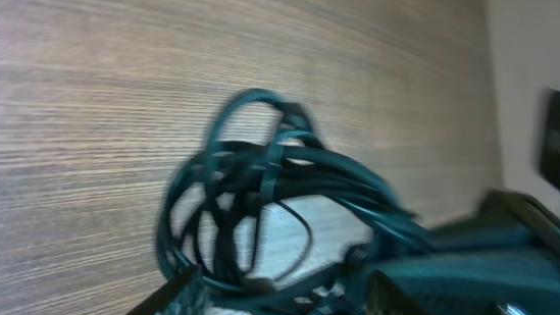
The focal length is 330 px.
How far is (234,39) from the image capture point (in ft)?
0.975

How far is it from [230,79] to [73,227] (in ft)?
0.536

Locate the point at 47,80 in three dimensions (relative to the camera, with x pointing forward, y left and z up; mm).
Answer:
(208, 144, 48)

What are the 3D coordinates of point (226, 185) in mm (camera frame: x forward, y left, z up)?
(124, 20, -10)

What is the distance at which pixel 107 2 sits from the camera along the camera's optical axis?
0.767ft

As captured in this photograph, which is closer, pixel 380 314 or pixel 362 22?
pixel 380 314

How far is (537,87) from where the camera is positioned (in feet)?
2.162

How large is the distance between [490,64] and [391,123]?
1.404ft

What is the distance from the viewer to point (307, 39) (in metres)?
0.355

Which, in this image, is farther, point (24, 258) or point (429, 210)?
point (429, 210)

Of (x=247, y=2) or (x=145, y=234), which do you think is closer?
(x=145, y=234)

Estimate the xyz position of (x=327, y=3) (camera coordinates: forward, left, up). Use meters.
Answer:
(0.380, -0.055, 0.176)

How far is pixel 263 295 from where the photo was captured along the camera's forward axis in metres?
0.128

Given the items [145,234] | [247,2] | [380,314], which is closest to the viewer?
[380,314]

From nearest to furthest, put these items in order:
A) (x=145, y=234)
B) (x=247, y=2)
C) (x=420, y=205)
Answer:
(x=145, y=234) < (x=247, y=2) < (x=420, y=205)

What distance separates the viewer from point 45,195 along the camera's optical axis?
202 mm

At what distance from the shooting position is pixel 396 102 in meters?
0.455

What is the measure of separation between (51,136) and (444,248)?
0.747 ft

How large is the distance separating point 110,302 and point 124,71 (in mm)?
157

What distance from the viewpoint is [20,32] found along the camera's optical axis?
202 mm

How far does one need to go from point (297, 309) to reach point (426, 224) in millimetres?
408

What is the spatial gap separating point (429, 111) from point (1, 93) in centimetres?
51.1

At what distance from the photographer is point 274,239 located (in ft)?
1.004
